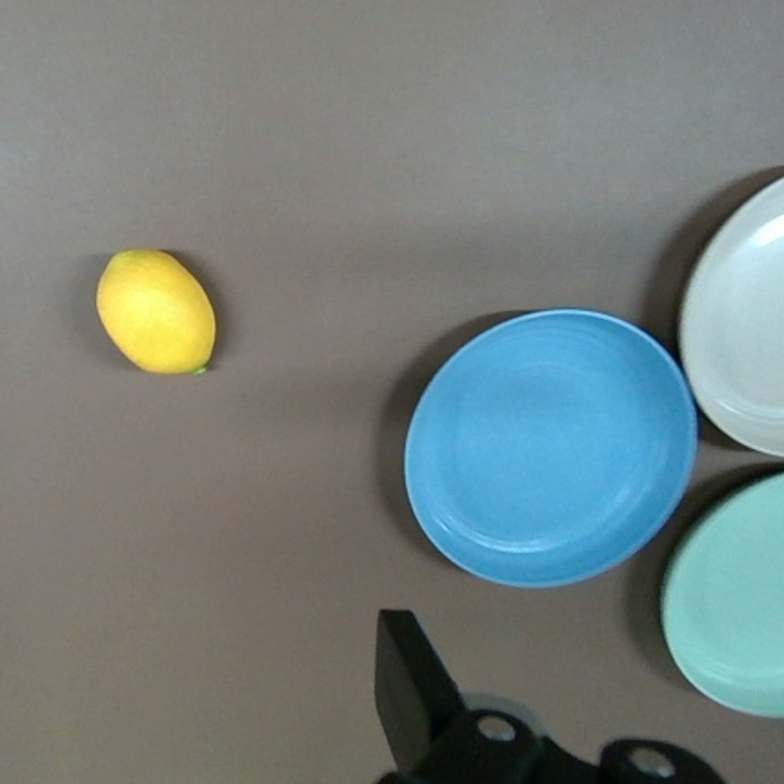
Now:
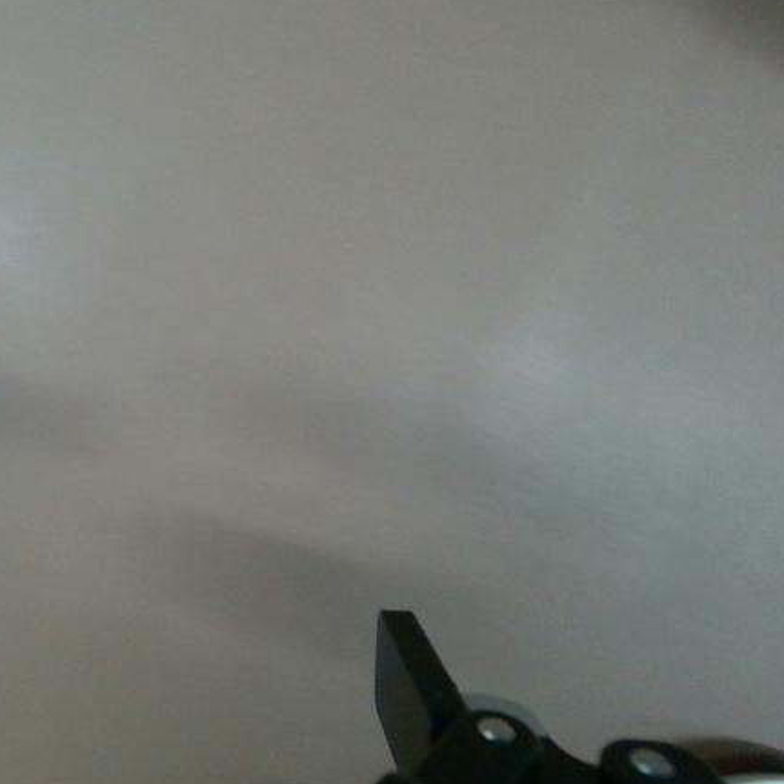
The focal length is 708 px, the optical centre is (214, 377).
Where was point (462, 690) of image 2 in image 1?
on the gripper
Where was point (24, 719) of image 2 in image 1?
[277, 342]
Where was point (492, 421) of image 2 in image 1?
[514, 10]
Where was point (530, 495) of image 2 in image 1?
[559, 53]
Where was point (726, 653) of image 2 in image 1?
[740, 110]
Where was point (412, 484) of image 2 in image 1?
[474, 80]
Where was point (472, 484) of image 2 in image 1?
[515, 62]
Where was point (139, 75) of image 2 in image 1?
out of view
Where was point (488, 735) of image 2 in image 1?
on the gripper
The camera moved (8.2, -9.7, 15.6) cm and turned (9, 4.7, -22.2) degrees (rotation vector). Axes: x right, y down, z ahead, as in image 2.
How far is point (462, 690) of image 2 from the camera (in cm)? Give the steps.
Match in image 1: it moves with the camera, so can't triangulate
Depth ≈ 32.7 cm
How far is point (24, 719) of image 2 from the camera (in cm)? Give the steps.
Match in image 1: (277, 342)
Lens distortion: small
With the camera's turn undone = (277, 342) rotated by (-9, -4.7, 22.2) degrees = (207, 466)
Shift in y = 466 - 719 = -253 px
Pixels from centre = 466 - 377 = 89 px
Depth = (focal length · move down - pixels from centre · move ahead) / shift = (708 · (-9.7) - 89 · 15.6) / (-253) = (-6867.6 - 1388.4) / (-253) = -8256 / (-253) = 32.6 cm
